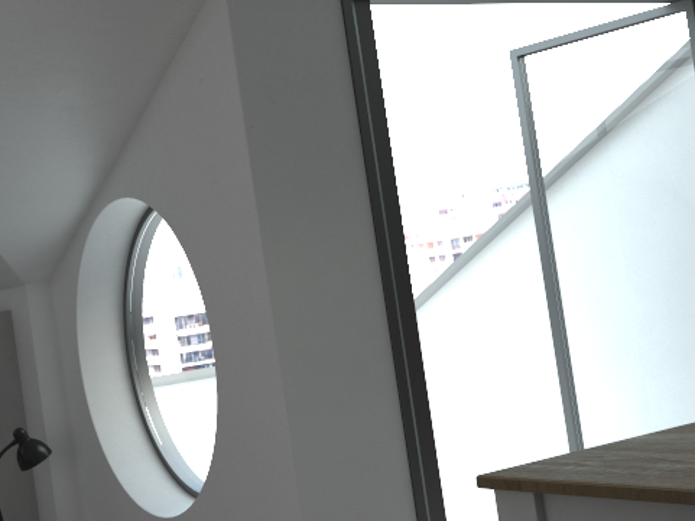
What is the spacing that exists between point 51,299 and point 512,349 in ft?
10.6

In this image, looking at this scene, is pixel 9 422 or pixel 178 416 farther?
pixel 178 416

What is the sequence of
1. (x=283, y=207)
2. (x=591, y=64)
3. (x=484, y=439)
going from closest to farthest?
(x=283, y=207)
(x=484, y=439)
(x=591, y=64)

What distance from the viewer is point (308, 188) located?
16.2 feet

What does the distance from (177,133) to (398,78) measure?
52.4 feet

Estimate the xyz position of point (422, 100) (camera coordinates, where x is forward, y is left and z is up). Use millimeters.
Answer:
(20944, -1212, 2608)

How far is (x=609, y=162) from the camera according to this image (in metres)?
27.2

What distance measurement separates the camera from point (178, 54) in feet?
17.0

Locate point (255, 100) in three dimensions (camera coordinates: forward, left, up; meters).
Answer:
(4.84, 0.35, 0.61)

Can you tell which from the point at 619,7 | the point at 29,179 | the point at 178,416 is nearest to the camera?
the point at 29,179

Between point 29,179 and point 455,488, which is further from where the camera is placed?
point 455,488

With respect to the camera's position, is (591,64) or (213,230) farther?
(591,64)

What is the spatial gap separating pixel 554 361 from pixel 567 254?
19516mm

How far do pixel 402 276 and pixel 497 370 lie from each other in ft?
11.9

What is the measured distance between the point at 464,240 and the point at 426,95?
243cm

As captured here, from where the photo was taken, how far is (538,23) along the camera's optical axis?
20476mm

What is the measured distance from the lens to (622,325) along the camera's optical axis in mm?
27032

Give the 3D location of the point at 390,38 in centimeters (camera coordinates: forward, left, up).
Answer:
(2099, -70, 363)

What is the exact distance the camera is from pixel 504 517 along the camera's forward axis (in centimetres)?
248

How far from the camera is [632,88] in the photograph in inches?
1491

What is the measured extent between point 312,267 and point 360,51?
929mm

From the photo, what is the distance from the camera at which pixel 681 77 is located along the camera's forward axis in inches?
1058

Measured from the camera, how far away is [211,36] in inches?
194
